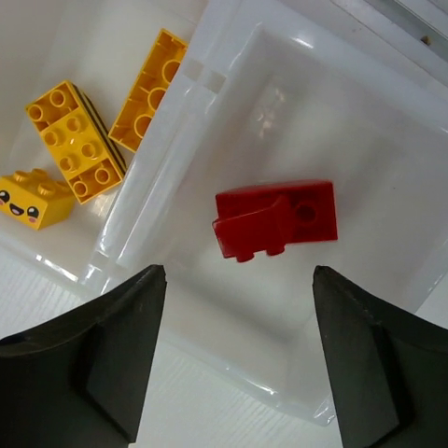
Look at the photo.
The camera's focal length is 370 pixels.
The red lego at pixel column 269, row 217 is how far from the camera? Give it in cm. Along the camera's viewing axis, the red lego at pixel column 269, row 217 is 18.3 centimetres out.
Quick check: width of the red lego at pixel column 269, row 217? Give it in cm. The width across the red lego at pixel column 269, row 217 works out to 3.7 centimetres.
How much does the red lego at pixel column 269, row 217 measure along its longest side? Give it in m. At full length, the red lego at pixel column 269, row 217 measures close to 0.063 metres.
